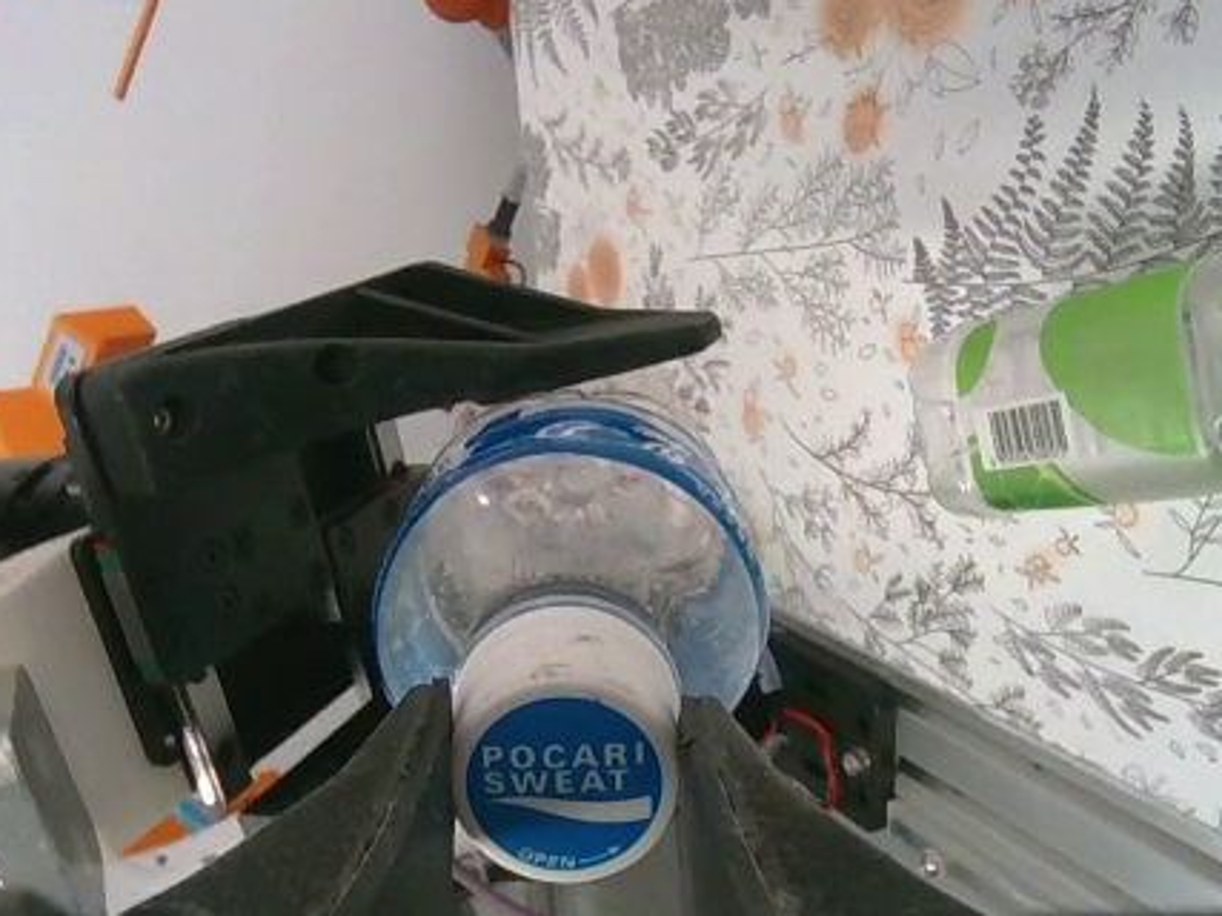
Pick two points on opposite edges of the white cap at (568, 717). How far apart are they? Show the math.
True span ≈ 3.5 cm
Opposite edges: (568, 602), (568, 880)
Apparent span = 880 − 602 = 278 px
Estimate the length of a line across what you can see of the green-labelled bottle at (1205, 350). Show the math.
True span ≈ 5.1 cm
Opposite edges: (1199, 263), (1217, 491)
Apparent span = √((1217 − 1199)² + (491 − 263)²) = 229 px
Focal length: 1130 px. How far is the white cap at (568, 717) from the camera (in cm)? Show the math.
Depth = focal length × true span / apparent span = 1130 × 3.5 / 278 = 14.2 cm
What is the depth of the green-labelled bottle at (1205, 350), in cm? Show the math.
Depth = focal length × true span / apparent span = 1130 × 5.1 / 229 = 25.2 cm
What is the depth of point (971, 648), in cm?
41.5
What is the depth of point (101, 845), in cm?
21.0
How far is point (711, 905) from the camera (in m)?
0.113
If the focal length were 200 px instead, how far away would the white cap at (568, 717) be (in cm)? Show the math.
Depth = focal length × true span / apparent span = 200 × 3.5 / 278 = 2.5 cm
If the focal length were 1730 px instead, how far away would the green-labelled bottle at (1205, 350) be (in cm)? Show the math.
Depth = focal length × true span / apparent span = 1730 × 5.1 / 229 = 38.5 cm
